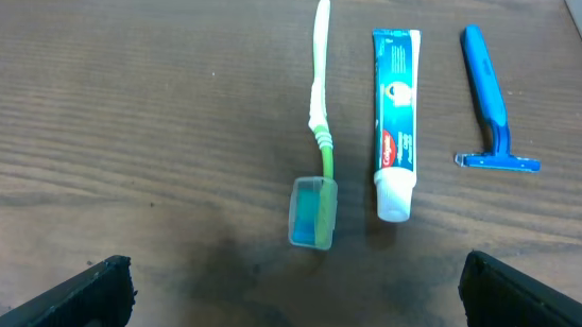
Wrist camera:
Input: If horizontal pixel positions are counted from the image's left edge, is the toothpaste tube's value larger or smaller than the gripper's?
[A] larger
[B] smaller
Output: [A] larger
Input: If something struck the toothpaste tube on its left as seen in the photo, would the toothpaste tube move toward the edge or the middle of the frame?
[A] the edge
[B] the middle
Output: [A] the edge
